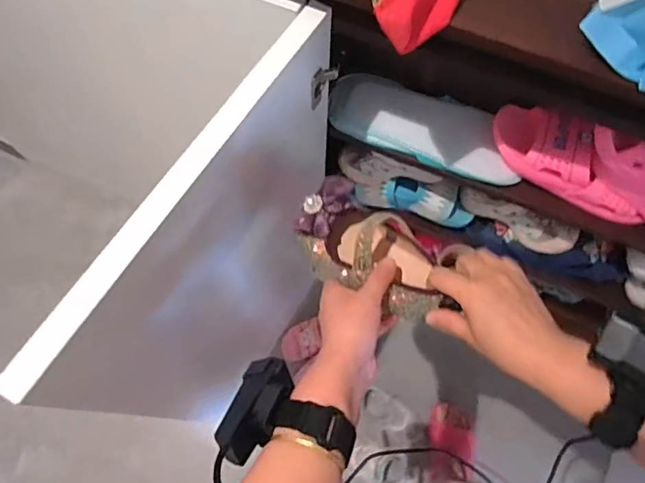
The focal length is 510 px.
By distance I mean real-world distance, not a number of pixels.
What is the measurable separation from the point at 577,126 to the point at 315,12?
1.205 feet

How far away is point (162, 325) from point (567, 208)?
53.6 centimetres

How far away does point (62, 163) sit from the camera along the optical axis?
1373 millimetres

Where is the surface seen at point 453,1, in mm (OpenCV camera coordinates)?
(115, -209, 415)

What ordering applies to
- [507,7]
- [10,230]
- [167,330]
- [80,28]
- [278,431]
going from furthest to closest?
[10,230] → [80,28] → [167,330] → [507,7] → [278,431]

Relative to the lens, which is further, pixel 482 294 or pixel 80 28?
pixel 80 28

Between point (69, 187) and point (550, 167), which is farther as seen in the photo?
point (69, 187)

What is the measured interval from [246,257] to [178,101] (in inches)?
31.05

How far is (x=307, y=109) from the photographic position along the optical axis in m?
0.579

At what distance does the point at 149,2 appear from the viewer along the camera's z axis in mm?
1097

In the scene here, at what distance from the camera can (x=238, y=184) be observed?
0.511m

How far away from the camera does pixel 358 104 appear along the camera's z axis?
0.702 meters

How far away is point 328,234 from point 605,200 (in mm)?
401

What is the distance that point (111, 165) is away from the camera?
138.3 cm

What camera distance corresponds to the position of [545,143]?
2.044ft

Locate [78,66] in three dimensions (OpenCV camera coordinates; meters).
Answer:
(-0.561, -0.409, 1.160)

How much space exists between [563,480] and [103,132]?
1417 mm

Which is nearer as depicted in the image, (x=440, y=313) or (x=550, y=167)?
(x=440, y=313)

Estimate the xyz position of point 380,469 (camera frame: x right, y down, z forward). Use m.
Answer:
(0.130, 0.489, 1.159)

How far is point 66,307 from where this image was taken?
0.380 metres

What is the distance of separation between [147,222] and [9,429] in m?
1.088

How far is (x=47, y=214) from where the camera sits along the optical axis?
1379 mm

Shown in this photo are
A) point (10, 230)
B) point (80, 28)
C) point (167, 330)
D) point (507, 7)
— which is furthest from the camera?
point (10, 230)
